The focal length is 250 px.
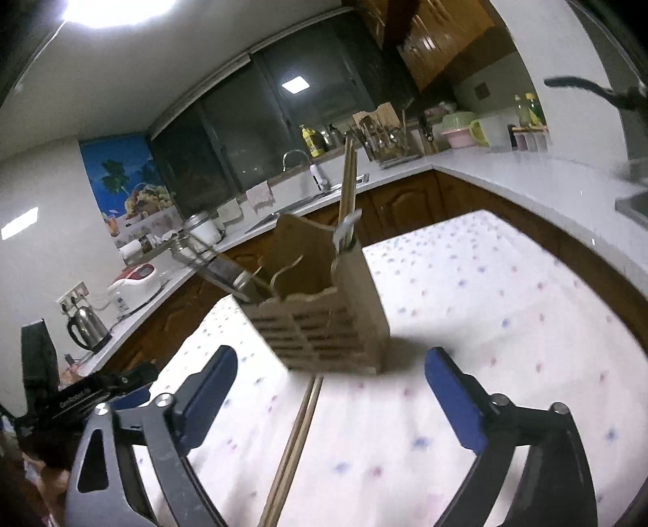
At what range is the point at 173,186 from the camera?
2.015m

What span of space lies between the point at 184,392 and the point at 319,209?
1260mm

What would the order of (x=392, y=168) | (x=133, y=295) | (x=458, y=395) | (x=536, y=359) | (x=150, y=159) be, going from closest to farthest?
(x=458, y=395), (x=536, y=359), (x=133, y=295), (x=392, y=168), (x=150, y=159)

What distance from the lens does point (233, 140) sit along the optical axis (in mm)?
1793

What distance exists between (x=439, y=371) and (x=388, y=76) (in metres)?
2.045

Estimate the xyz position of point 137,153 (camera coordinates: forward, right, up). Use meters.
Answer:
(1.613, -1.822, 1.189)

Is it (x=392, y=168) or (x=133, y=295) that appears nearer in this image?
(x=133, y=295)

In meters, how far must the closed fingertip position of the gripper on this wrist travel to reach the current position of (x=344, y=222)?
0.120

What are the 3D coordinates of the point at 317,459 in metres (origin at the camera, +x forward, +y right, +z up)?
(0.187, -0.011, -0.168)

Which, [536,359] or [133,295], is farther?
[133,295]

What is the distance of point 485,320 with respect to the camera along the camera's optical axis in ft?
0.791

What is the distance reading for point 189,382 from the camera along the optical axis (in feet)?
0.254

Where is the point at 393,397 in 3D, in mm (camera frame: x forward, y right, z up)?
(219, 62, -116)

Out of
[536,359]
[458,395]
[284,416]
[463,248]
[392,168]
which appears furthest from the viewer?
[392,168]

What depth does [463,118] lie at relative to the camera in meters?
1.126

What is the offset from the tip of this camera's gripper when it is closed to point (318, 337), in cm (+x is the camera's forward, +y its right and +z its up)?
(12.9, -1.2, -2.6)

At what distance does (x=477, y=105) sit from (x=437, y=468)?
178.7 centimetres

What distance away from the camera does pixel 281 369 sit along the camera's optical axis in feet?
1.084

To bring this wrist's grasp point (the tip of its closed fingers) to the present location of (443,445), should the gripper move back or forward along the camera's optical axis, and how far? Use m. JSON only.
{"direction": "forward", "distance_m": 0.023}

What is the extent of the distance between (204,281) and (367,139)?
1.319 metres

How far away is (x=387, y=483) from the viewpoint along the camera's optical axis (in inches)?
5.66

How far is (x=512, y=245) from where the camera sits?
1.052ft

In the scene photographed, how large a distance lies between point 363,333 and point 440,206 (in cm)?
113.8

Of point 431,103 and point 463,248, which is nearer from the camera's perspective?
point 463,248

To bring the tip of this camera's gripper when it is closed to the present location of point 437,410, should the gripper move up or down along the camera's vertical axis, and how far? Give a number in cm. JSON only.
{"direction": "down", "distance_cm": 8.0}

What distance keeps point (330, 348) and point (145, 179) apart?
2.440 m

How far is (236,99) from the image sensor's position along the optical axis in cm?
161.3
